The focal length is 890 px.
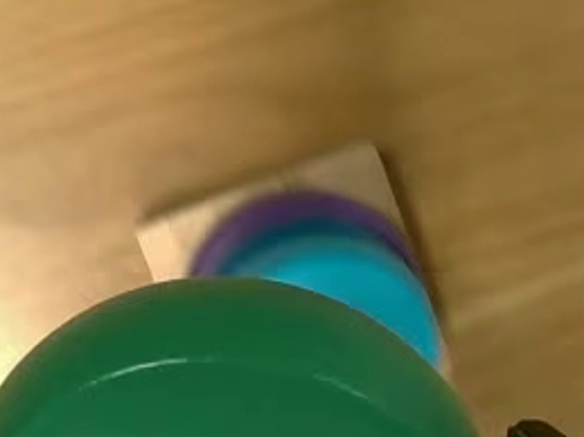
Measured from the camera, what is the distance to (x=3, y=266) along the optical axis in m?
0.302

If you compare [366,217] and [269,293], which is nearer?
[269,293]

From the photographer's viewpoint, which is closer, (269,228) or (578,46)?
(269,228)

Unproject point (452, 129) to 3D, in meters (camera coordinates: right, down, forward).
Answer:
(0.056, -0.032, 0.316)

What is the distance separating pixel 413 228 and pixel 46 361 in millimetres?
241

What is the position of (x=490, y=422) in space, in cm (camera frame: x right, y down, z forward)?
(7.2, 7.4, 33.5)

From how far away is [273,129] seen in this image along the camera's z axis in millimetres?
307

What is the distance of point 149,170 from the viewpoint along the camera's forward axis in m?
0.303

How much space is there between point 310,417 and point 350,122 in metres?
0.234

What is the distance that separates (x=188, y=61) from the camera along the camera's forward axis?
29.9 centimetres

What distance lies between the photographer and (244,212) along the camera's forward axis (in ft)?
0.906

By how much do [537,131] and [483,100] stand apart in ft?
0.075

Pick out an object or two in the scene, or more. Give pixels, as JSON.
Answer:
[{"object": "dark green ring", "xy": [226, 404]}]

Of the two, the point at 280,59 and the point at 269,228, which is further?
the point at 280,59

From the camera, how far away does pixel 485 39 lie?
12.28 inches

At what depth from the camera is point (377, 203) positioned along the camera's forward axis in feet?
0.967

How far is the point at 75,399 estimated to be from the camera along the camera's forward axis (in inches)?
3.26

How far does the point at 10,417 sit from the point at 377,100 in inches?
9.43
